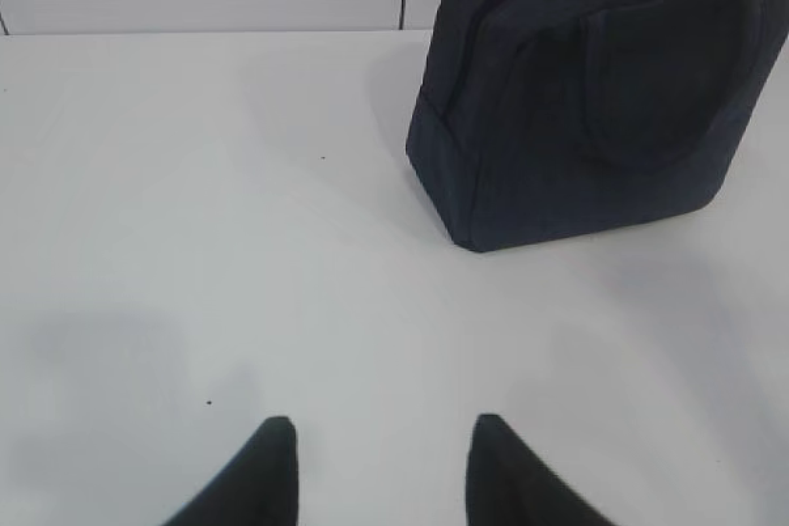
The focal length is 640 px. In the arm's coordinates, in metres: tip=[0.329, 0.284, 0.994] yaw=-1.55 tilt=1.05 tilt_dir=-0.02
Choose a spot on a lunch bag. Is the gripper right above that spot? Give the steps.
Lunch bag: pixel (586, 117)
Spot straight below the gripper: below the image
Error right in the image: about 0.124 m
Error up in the image: about 0.255 m
Image right, in the arm's axes = (cos(yaw), sin(yaw)) = (cos(-1.55), sin(-1.55)) = (0.021, -1.000)
Image up, in the arm's axes = (-sin(yaw), cos(yaw)) = (1.000, 0.021)
Move = error right * image right + error up * image up = 0.124 * (0.021, -1.000) + 0.255 * (1.000, 0.021) = (0.258, -0.119) m
Target = tip + move = (0.329, 0.284) + (0.258, -0.119) = (0.587, 0.165) m
Distance to move = sqrt(0.258^2 + (-0.119)^2) = 0.284 m
Lined up (within 0.02 m)? 0.284 >= 0.02, so no
